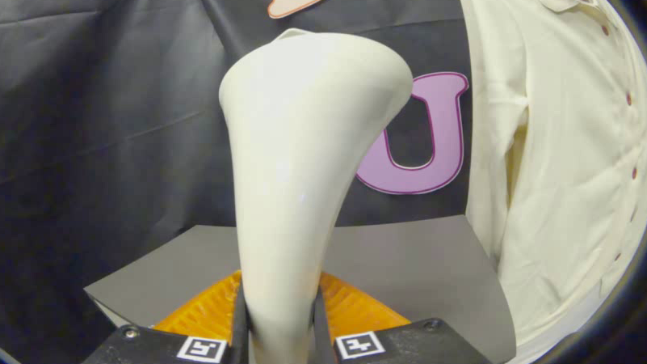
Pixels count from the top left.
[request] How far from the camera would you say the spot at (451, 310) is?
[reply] About 201 millimeters.
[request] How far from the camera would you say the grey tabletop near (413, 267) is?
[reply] About 290 millimeters.
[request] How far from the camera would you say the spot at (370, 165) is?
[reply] About 623 millimeters.
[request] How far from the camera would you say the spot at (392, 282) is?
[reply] About 270 millimeters.
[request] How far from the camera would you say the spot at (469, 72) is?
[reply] About 464 millimeters.
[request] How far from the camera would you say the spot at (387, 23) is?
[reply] About 472 millimeters.
